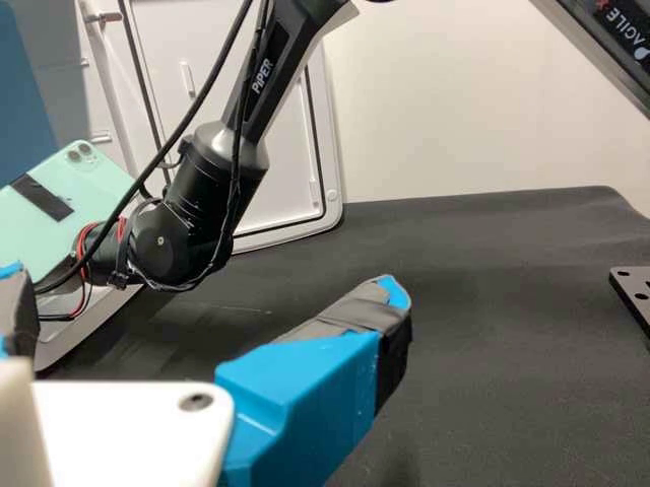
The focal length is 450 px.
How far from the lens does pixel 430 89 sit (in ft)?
2.208

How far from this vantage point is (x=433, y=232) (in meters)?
0.611

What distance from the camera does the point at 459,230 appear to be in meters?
0.607

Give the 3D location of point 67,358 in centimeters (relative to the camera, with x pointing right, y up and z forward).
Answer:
(-24.7, -11.0, 44.6)

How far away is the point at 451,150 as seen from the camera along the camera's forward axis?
0.703 m

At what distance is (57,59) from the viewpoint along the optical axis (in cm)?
51.9

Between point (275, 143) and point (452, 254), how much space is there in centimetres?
27.5

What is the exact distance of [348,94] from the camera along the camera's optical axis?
69.2cm

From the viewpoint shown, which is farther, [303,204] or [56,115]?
[303,204]

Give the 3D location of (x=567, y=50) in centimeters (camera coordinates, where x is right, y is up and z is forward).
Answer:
(33.3, 26.6, 62.7)

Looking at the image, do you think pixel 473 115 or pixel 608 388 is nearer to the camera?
pixel 608 388

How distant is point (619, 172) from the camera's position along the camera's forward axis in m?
0.681

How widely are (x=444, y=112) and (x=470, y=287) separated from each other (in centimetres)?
32.6

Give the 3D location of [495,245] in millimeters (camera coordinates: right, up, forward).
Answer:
(209, 0, 553)

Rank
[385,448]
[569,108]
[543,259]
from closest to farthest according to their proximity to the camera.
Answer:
[385,448] → [543,259] → [569,108]

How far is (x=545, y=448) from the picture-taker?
0.278 m

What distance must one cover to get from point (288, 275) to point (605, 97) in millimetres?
508

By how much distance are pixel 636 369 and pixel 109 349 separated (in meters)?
0.449

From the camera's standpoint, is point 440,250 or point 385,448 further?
point 440,250

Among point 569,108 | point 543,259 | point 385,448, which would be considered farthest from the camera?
point 569,108

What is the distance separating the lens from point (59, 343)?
0.434m

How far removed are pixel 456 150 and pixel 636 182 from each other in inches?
10.42

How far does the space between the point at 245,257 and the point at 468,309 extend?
0.316 m
